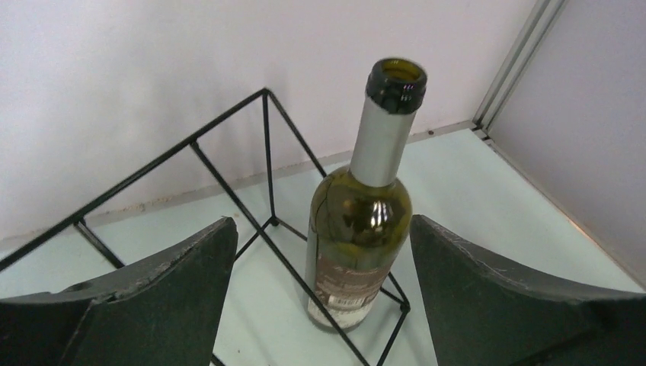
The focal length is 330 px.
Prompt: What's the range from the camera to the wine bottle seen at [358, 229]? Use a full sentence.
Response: The wine bottle seen at [358, 229] is at a depth of 212 millimetres.

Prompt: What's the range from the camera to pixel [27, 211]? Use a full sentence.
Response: Pixel [27, 211] is at a depth of 383 millimetres.

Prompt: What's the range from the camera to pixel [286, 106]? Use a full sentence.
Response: Pixel [286, 106] is at a depth of 440 millimetres.

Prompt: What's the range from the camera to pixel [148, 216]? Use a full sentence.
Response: Pixel [148, 216] is at a depth of 427 millimetres.

